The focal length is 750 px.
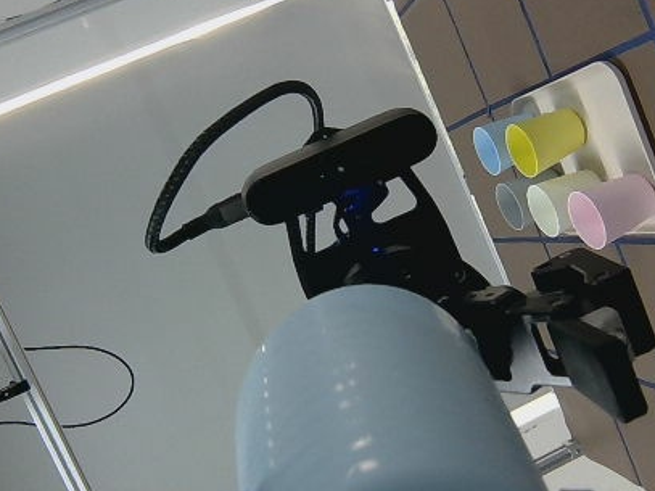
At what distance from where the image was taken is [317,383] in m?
0.156

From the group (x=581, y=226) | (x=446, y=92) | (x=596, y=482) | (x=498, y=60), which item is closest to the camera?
(x=581, y=226)

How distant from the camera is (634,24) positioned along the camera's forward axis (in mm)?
799

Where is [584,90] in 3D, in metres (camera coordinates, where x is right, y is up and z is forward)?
(0.326, 0.195, 0.941)

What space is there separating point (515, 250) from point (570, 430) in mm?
429

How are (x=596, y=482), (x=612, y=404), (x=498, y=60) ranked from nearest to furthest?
(x=612, y=404), (x=498, y=60), (x=596, y=482)

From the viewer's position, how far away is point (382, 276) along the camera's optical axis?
0.990 ft

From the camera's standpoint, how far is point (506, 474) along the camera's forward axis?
0.128 metres

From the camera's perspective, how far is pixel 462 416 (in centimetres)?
13.9

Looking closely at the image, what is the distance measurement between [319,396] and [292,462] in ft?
0.056

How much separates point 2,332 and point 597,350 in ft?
4.484

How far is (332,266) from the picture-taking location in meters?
0.344

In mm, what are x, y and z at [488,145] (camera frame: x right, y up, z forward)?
(238, 147, 1102)

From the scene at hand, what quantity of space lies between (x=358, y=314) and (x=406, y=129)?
15.6 cm

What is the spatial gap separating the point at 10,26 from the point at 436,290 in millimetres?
1351

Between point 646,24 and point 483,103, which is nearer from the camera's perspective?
point 646,24

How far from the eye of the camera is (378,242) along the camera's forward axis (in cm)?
31.9

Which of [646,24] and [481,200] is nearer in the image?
[646,24]

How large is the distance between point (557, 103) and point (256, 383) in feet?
3.044

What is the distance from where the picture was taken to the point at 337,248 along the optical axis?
0.342 meters

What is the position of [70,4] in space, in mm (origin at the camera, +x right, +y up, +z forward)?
(-485, 455, 1433)

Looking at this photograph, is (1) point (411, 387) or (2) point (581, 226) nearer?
(1) point (411, 387)

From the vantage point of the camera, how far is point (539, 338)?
246mm
